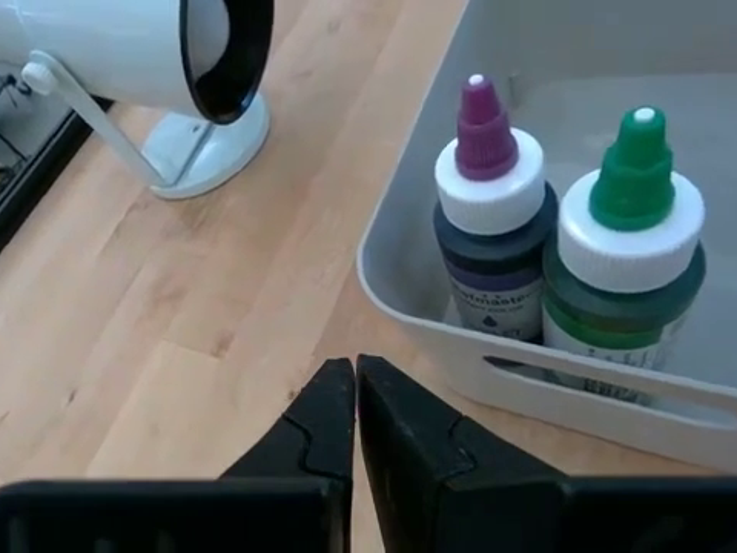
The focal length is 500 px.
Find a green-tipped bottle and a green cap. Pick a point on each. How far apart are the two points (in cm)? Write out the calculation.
Green-tipped bottle: at (625, 255), depth ~ 10.3 cm
Green cap: at (631, 197), depth ~ 10.0 cm
Offset across the image ~ 1.2 cm
Depth offset = 10.3 - 10.0 = 0.3 cm
Straight-line distance = sqrt(offset across the image**2 + depth offset**2) = sqrt(1.2**2 + 0.3**2) = 1.2 cm
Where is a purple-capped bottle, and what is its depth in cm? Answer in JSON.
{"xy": [495, 215], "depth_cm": 12.5}
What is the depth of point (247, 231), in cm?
30.0
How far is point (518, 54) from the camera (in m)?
0.249
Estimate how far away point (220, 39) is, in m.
0.279
